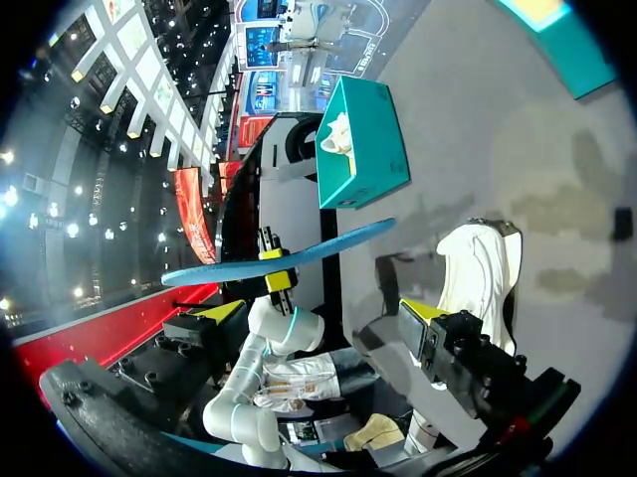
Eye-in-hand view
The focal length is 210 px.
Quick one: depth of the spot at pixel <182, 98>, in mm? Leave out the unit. 4980
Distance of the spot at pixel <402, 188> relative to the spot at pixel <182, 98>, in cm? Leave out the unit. 799.3
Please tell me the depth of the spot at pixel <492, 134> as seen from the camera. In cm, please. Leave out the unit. 21.9
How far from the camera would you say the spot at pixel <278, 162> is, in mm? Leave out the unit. 2715
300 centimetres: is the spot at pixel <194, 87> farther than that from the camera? Yes
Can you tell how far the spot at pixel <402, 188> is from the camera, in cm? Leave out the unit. 49.1
